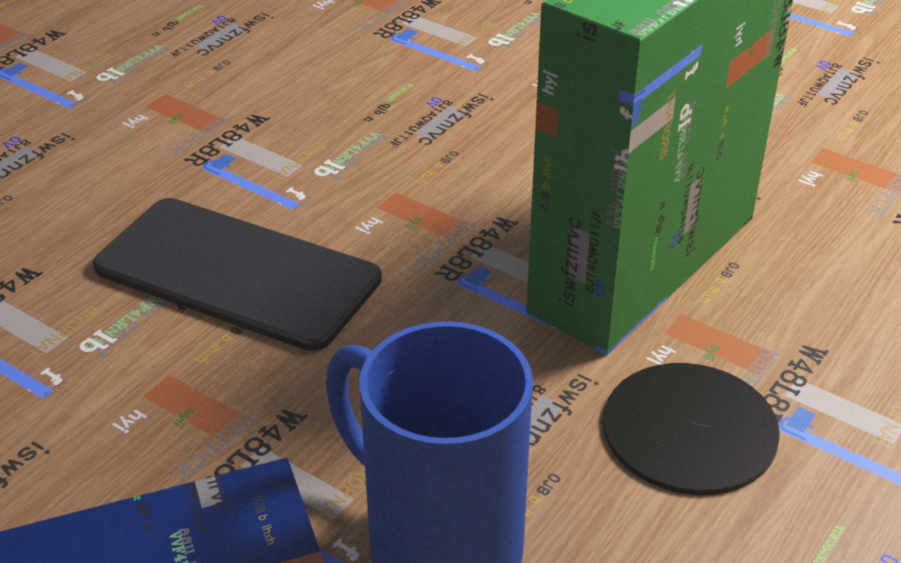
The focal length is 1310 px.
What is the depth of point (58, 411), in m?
0.680
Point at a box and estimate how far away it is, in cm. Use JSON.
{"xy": [643, 150], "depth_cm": 63.7}
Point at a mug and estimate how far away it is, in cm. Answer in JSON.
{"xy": [433, 475], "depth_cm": 52.9}
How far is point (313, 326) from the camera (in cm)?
71.8
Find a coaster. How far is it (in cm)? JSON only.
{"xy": [691, 428], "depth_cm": 66.4}
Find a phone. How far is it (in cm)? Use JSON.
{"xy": [240, 273], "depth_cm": 75.2}
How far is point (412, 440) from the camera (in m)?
0.518
